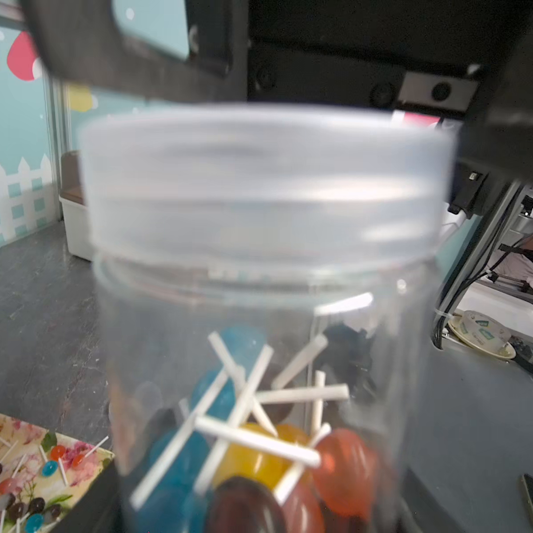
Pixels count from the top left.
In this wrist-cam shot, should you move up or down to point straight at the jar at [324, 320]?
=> up
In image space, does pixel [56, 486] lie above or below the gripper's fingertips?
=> below
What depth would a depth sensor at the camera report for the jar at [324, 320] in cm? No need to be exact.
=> 6 cm
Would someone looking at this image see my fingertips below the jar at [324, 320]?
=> yes
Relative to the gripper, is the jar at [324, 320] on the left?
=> no
